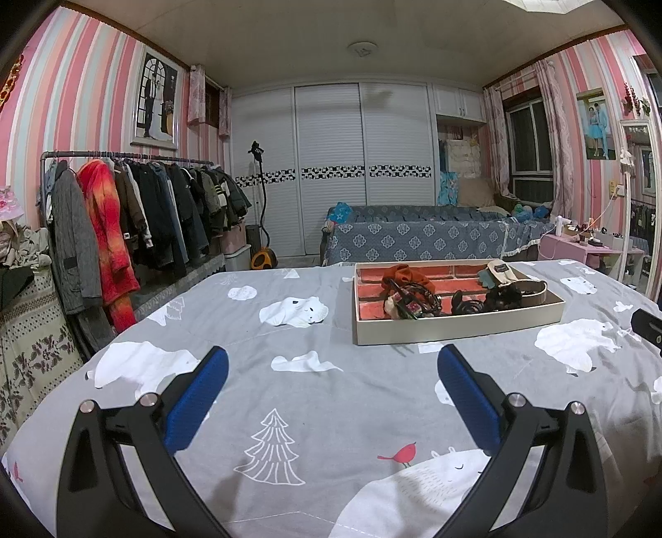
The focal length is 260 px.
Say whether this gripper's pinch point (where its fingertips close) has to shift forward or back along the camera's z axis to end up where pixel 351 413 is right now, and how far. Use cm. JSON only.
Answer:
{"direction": "forward", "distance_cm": 6.6}

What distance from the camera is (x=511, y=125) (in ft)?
8.32

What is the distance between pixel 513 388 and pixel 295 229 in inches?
139.00

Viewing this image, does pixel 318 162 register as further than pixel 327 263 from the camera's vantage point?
Yes

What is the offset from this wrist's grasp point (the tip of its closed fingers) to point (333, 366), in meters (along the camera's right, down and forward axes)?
(0.002, 0.067, 0.132)

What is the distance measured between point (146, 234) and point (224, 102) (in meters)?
2.79

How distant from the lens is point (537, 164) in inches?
86.76

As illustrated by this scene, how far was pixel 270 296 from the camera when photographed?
453 mm

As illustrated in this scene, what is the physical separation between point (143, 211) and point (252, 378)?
1.38 meters

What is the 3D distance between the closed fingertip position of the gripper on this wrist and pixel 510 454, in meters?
0.10

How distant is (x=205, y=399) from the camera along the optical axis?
7.1cm

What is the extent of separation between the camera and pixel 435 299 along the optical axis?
0.35 meters

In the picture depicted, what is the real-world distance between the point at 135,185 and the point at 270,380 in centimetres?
147.1

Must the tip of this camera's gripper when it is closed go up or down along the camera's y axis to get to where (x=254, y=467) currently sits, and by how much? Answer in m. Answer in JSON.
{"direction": "down", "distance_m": 0.110}

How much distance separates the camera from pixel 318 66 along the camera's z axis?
256.4 centimetres

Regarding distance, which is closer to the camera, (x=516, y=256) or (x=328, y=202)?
(x=516, y=256)

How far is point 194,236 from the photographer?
1.66 metres

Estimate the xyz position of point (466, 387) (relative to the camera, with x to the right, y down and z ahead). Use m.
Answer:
(0.046, 0.039, 0.071)

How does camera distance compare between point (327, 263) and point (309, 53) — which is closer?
point (327, 263)

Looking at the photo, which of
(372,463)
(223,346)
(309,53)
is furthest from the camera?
(309,53)

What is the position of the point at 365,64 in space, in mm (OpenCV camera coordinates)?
(457, -2746, 2534)

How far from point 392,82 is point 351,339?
388.3cm

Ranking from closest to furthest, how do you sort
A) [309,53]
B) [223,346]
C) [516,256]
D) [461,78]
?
1. [223,346]
2. [516,256]
3. [309,53]
4. [461,78]

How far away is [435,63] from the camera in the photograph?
2280 mm

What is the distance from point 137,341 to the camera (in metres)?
0.29

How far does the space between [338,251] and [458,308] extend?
1.29m

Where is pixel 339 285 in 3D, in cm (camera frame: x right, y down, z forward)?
(1.5, 2.6, 49.2)
